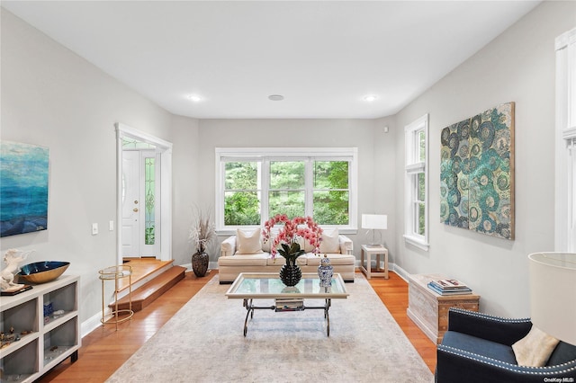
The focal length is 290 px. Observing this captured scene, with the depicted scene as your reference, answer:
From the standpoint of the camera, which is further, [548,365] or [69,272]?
[69,272]

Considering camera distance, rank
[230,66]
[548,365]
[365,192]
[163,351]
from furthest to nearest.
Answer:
[365,192], [230,66], [163,351], [548,365]

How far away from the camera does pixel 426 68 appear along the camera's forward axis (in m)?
3.34

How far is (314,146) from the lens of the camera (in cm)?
569

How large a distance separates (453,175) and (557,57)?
4.92ft

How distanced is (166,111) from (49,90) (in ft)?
8.15

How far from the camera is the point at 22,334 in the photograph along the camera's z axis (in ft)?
6.91

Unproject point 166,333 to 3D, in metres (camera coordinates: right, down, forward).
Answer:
(-1.27, 1.48, 3.06)

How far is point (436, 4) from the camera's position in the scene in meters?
2.17

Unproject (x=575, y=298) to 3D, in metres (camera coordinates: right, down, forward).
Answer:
(0.98, 0.37, 1.00)

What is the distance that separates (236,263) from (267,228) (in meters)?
1.69

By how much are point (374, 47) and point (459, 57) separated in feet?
3.27

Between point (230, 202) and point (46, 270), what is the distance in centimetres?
351

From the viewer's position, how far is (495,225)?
2615 millimetres

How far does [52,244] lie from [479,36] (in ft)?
14.0

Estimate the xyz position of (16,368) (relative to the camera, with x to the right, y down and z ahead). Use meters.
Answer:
(-1.99, 1.30, 2.15)

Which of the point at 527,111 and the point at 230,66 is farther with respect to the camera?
the point at 230,66

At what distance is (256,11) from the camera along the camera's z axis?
224 cm

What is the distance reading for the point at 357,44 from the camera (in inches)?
109

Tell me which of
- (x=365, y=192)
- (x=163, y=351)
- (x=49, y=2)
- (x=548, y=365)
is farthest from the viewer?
(x=365, y=192)

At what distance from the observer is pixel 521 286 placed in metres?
2.37

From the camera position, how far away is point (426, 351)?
8.73ft

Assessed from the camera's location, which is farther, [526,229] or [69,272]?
[69,272]
